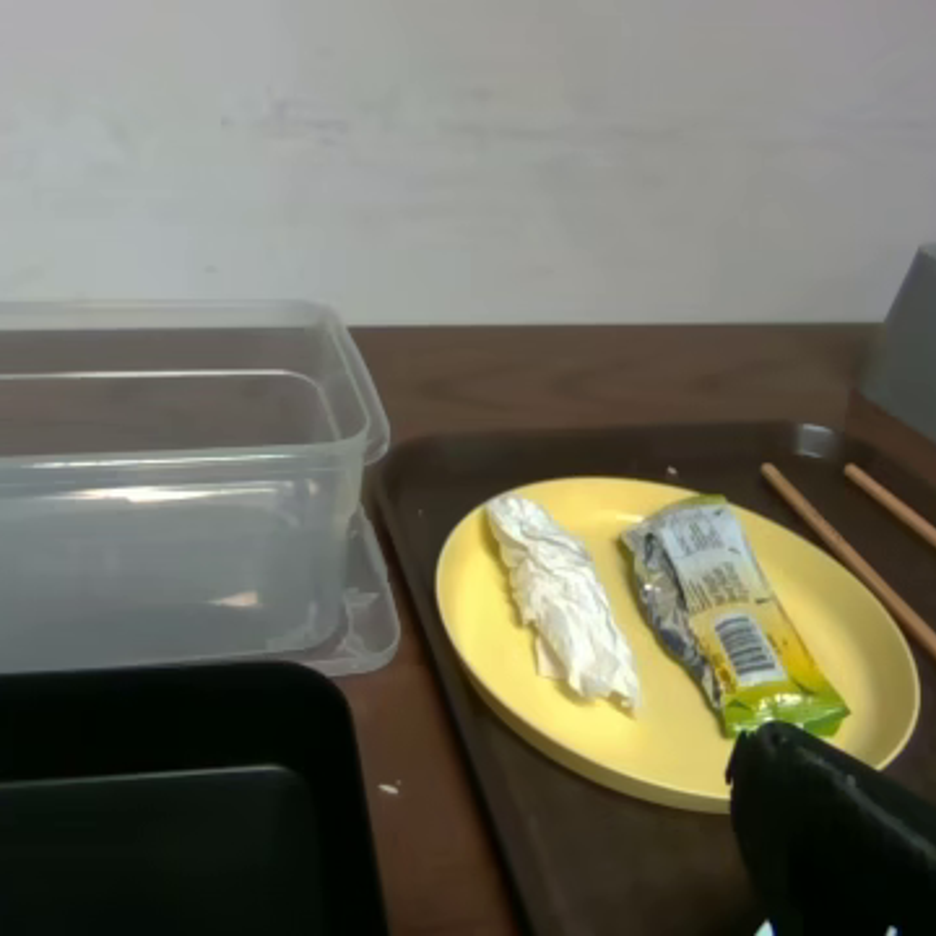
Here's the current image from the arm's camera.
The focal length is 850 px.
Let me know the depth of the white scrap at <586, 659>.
31.5cm
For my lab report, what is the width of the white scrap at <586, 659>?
3.5cm
